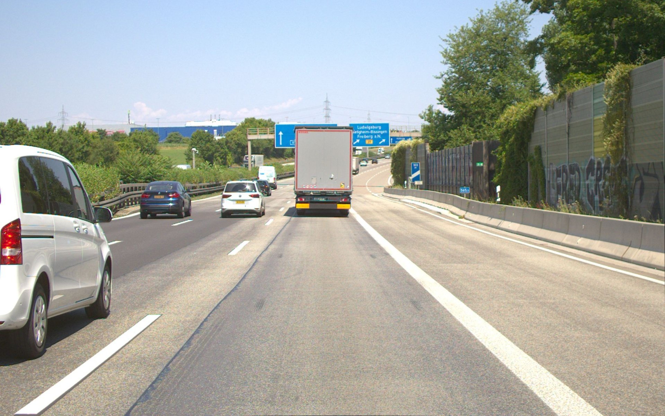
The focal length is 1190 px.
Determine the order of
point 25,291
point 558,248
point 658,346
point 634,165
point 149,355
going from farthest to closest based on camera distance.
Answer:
point 634,165 > point 558,248 > point 658,346 > point 149,355 > point 25,291

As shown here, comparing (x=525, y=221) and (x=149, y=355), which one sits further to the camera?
(x=525, y=221)

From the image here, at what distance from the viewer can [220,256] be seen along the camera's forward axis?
24.3 metres

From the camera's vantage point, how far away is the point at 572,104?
42162 mm

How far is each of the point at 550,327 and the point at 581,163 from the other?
28.7m

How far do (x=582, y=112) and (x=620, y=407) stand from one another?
3317cm

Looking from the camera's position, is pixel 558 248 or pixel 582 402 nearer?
pixel 582 402

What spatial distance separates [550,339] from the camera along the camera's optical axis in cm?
1177

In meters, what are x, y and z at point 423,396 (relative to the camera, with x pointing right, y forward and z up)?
(0.67, 8.57, -1.38)

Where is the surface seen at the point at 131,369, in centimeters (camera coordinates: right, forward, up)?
(-163, 976, -135)

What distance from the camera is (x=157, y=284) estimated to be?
17781 millimetres

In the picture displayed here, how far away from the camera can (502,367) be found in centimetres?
995

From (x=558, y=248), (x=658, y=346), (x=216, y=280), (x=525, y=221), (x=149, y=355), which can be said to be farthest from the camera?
(x=525, y=221)

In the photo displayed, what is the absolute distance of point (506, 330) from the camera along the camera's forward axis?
41.1ft

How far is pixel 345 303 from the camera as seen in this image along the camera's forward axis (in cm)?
1504

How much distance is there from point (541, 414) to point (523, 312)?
639cm

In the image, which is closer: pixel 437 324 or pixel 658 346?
pixel 658 346

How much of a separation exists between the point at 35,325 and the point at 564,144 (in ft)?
117

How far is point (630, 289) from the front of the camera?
1748 cm

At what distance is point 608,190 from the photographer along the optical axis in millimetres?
36876

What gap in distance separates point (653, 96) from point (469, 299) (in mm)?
17424

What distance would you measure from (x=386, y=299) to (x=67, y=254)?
5693 millimetres

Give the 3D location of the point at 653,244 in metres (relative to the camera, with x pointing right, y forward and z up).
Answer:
(6.45, 23.70, -0.80)
